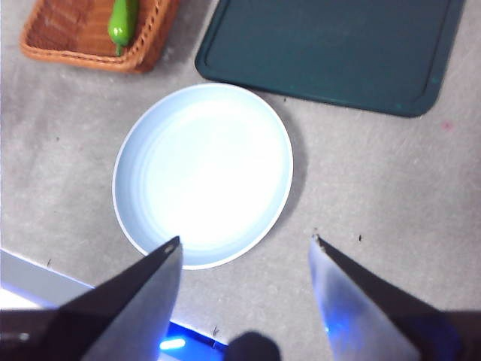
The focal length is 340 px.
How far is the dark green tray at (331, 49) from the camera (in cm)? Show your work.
True size ≈ 27.0 cm
Edges: (195, 59), (449, 59)
Apparent size = 449 − 195 = 254 px
Distance = focal length × true size / apparent size = 340 × 27.0 / 254 = 36.1 cm
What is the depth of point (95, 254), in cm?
38.4
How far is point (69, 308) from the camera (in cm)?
7.6
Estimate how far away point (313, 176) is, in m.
0.339
